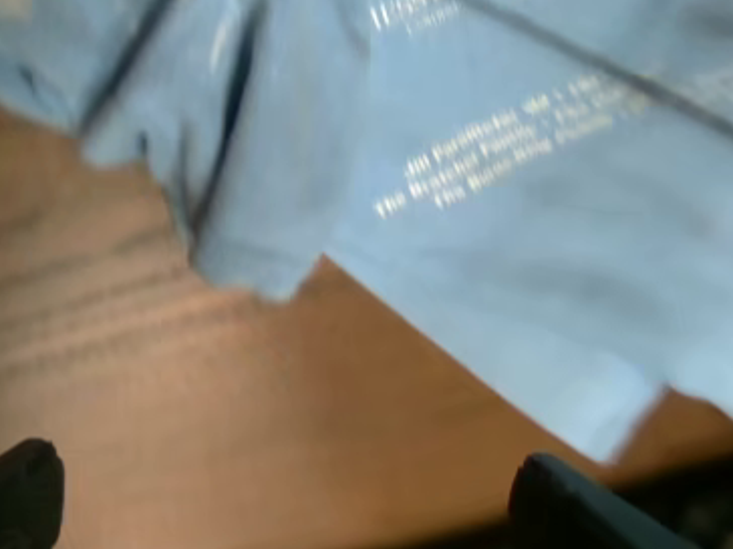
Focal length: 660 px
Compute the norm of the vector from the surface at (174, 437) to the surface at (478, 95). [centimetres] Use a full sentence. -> From the surface at (174, 437) to the surface at (478, 95) it is 17.0 cm.
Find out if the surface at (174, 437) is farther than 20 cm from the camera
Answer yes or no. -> Yes
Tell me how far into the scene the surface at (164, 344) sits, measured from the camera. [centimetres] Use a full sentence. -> The distance between the lens and the surface at (164, 344) is 23.1 cm.
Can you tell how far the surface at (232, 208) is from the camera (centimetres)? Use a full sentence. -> From where the picture was taken, the surface at (232, 208) is about 16.7 cm away.
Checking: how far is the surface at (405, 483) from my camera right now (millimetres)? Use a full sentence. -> From the lens, the surface at (405, 483) is about 323 mm away.
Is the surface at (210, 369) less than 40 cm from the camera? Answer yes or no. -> Yes
